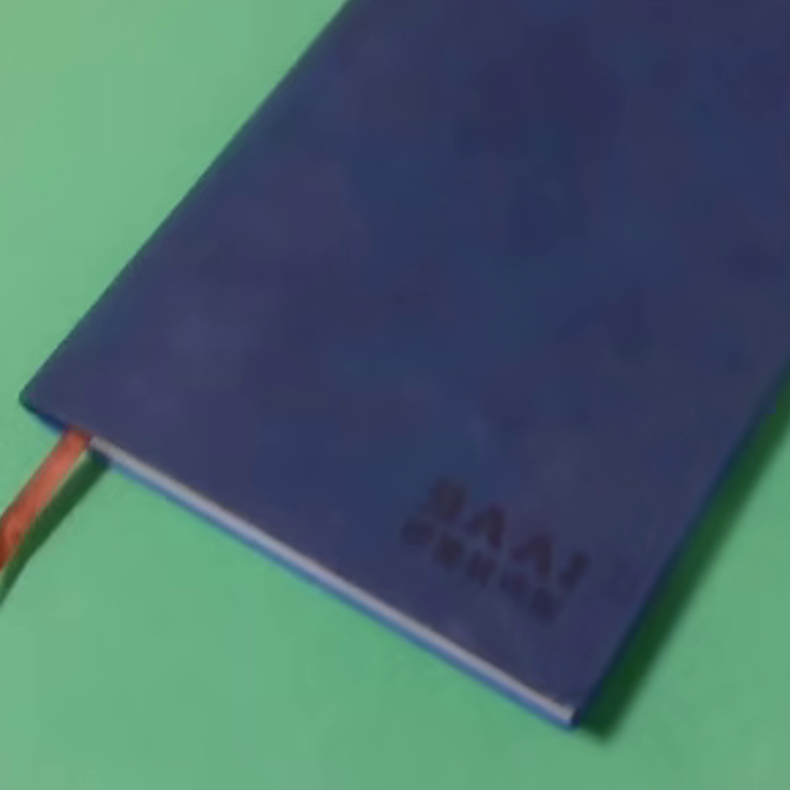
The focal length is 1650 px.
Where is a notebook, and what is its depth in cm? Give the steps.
Location: (508, 260)
Endpoints: (211, 167), (725, 471)
Apparent size = √((725 - 211)² + (471 - 167)²) = 597 px
Actual size ≈ 15.2 cm
Distance = focal length × actual size / apparent size = 1650 × 15.2 / 597 = 42.0 cm
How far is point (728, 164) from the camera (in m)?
0.424
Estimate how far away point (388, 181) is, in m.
0.424
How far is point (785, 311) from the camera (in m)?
0.402
